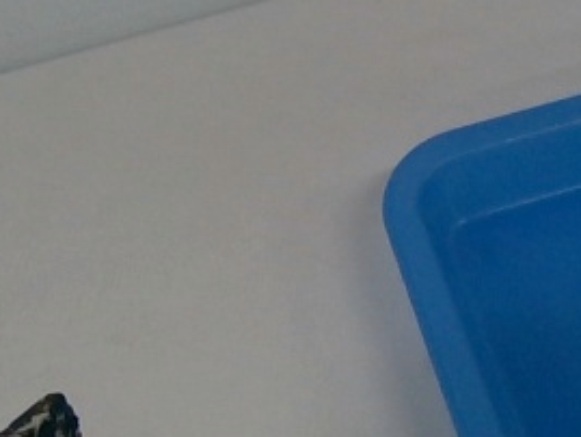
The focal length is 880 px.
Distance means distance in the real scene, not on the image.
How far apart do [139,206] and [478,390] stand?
0.584 feet

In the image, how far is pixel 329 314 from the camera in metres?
0.332

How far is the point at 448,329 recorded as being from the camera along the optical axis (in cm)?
28.4

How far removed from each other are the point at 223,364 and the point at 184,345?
0.018 metres

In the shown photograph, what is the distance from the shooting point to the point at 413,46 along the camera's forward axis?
414mm

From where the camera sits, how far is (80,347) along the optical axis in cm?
34.5

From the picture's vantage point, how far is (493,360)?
1.000ft

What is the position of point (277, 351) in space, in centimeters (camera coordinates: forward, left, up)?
(32.7, 0.4, -5.0)

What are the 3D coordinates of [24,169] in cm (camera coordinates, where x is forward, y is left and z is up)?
(41.0, 12.0, 2.2)

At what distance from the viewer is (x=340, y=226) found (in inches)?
14.03

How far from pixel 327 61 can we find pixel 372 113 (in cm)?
4.4

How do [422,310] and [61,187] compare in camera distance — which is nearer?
[422,310]

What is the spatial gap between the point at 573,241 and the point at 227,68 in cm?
18.9

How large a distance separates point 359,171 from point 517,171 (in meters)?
0.070

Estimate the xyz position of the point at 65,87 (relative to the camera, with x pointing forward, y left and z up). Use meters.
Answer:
(0.440, 0.109, 0.064)

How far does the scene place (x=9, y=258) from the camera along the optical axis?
37.9 cm

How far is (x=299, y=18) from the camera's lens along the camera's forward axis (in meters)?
0.442

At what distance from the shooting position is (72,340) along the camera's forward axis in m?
0.348

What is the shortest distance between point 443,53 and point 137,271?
174 millimetres
